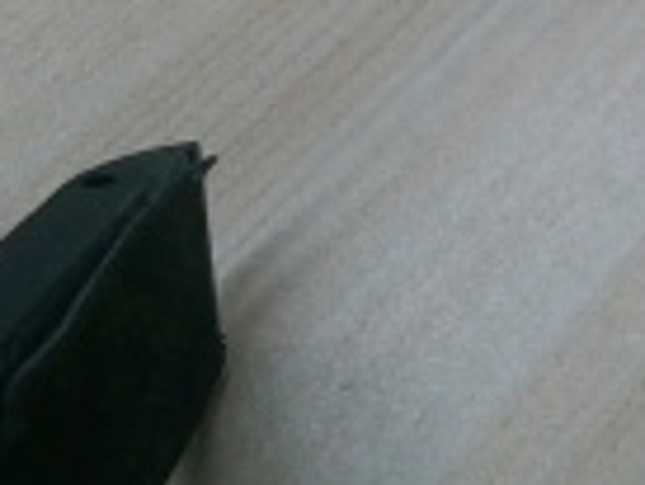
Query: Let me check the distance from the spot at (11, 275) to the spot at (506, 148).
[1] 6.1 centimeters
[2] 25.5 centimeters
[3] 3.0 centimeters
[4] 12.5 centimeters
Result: [1] 6.1 centimeters
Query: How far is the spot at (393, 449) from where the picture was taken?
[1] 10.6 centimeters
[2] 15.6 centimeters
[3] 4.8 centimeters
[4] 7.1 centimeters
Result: [1] 10.6 centimeters
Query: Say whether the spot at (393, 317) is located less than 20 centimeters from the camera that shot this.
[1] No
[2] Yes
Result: [2] Yes
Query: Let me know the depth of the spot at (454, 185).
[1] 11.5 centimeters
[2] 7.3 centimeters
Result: [1] 11.5 centimeters
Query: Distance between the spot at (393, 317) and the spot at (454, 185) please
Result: 1.7 centimeters
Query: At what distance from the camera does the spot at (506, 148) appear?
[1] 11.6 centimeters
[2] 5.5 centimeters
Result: [1] 11.6 centimeters
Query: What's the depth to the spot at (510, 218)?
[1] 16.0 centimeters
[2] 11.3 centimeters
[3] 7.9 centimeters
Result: [2] 11.3 centimeters
